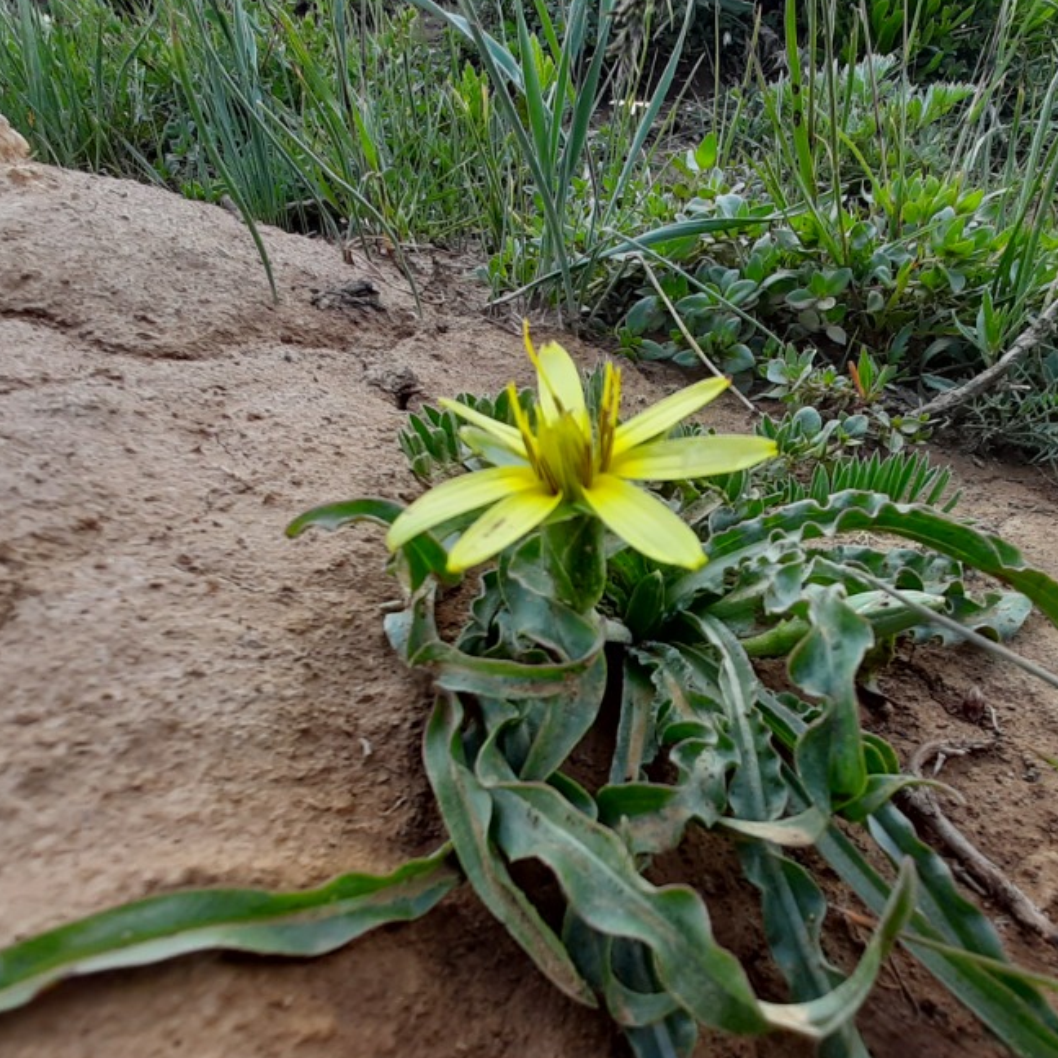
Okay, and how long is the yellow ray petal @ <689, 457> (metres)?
0.02 metres end to end.
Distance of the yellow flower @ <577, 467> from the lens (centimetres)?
It's about 18 centimetres away.
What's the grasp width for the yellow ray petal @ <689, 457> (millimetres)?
Maybe 5 millimetres.
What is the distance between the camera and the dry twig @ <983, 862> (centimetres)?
Close to 22 centimetres.
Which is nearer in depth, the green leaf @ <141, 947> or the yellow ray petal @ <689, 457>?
The green leaf, by the look of it.
